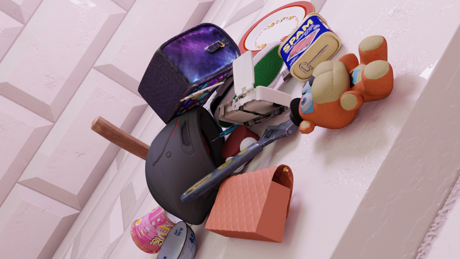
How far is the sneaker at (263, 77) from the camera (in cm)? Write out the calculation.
Opposite edges: (281, 42), (219, 125)
Physical size across the line of sight: about 24.0 cm
Apparent size = sqrt((281 - 219)^2 + (125 - 42)^2) = 104 px
Focal length: about 330 px
Distance from the camera = focal length * physical size / apparent size = 330 * 24.0 / 104 = 76.2 cm
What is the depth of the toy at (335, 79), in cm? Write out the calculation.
Opposite edges: (290, 119), (387, 49)
Physical size across the line of sight: about 17.5 cm
Apparent size = sqrt((387 - 290)^2 + (119 - 49)^2) = 120 px
Distance from the camera = focal length * physical size / apparent size = 330 * 17.5 / 120 = 48.1 cm
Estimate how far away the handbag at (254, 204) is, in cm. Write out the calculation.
Opposite edges: (211, 209), (289, 208)
Physical size across the line of sight: about 12.7 cm
Apparent size = sqrt((289 - 211)^2 + (209 - 208)^2) = 78 px
Distance from the camera = focal length * physical size / apparent size = 330 * 12.7 / 78 = 53.7 cm
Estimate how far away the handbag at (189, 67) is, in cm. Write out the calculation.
Opposite edges: (151, 107), (226, 32)
Physical size across the line of sight: about 25.5 cm
Apparent size = sqrt((226 - 151)^2 + (107 - 32)^2) = 106 px
Distance from the camera = focal length * physical size / apparent size = 330 * 25.5 / 106 = 79.4 cm
